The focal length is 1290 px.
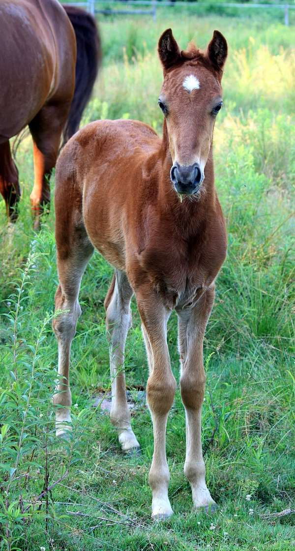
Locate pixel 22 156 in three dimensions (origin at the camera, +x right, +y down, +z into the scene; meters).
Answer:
(-1.44, -1.37, 14.80)

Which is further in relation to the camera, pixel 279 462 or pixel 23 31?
pixel 23 31

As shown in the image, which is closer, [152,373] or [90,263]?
[152,373]

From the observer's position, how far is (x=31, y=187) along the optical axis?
13367mm

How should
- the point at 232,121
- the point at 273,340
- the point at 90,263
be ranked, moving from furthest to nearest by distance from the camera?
the point at 232,121 > the point at 90,263 > the point at 273,340

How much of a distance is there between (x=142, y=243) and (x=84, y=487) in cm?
133

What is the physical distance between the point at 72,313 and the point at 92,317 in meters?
1.52

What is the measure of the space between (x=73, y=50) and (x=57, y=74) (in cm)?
74

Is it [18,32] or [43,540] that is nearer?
[43,540]

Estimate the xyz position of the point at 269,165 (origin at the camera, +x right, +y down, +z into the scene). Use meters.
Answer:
(1.26, -1.14, 13.24)

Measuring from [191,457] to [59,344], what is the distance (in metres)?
1.88

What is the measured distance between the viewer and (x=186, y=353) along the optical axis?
6605 millimetres

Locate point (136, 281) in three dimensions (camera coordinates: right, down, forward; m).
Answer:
(-0.05, 0.03, 6.10)

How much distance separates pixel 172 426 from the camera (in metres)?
7.27

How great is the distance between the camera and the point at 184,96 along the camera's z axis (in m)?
5.45

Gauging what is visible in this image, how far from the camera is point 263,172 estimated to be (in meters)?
13.2

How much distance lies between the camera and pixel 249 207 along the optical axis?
10.2 meters

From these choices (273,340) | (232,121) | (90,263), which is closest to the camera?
(273,340)

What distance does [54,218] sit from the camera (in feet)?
36.1

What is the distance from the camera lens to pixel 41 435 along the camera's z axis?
18.2 feet

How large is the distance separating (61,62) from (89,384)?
4.95 metres

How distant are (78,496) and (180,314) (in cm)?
104

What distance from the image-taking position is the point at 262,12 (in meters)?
44.3
